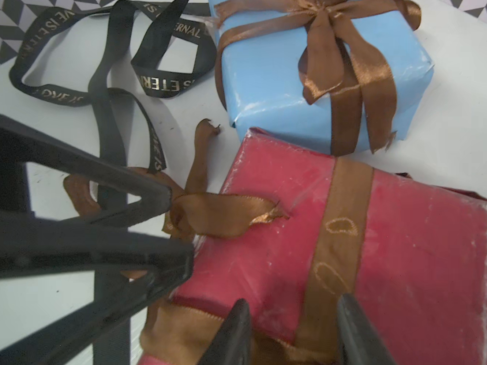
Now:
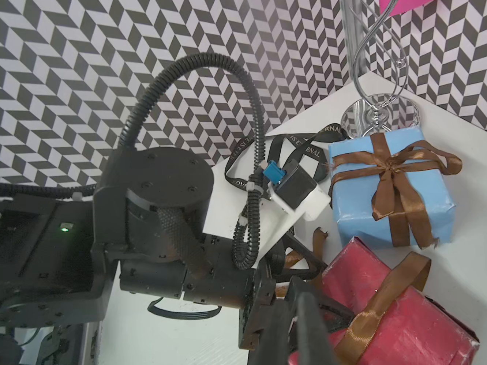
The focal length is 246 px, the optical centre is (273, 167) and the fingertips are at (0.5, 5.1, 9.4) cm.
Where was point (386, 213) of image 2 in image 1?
[328, 87]
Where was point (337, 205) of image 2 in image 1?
[232, 89]
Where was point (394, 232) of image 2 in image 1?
[338, 125]
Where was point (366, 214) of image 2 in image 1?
[290, 98]
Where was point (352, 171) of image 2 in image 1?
[256, 25]
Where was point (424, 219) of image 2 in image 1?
[388, 96]
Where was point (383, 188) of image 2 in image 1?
[319, 40]
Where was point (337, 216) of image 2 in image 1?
[233, 110]
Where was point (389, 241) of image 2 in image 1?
[326, 144]
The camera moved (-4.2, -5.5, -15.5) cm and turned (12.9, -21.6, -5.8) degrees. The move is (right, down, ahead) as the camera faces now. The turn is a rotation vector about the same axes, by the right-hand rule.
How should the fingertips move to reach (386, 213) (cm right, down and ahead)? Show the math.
Match in image 1: (328, 87)
Lens distortion: small, but non-square pixels can throw off triangulation
Depth by eye ≈ 28.1 cm
Right of the camera ≈ 12.9 cm
Down from the camera ≈ 4.9 cm
Offset = (right, down, depth) - fingertips = (12.9, 4.9, 28.1) - (0.5, 5.1, 9.4) = (12.4, -0.2, 18.7) cm
Would closing now pinch that exact spot? no
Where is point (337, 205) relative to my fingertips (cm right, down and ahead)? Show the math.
Match in image 1: (232, 89)
Lens distortion: small, but non-square pixels can throw off triangulation
Depth by eye ≈ 30.9 cm
Right of the camera ≈ 8.0 cm
Down from the camera ≈ 4.4 cm
Offset = (right, down, depth) - fingertips = (8.0, 4.4, 30.9) - (0.5, 5.1, 9.4) = (7.5, -0.7, 21.5) cm
Would closing now pinch that exact spot? no
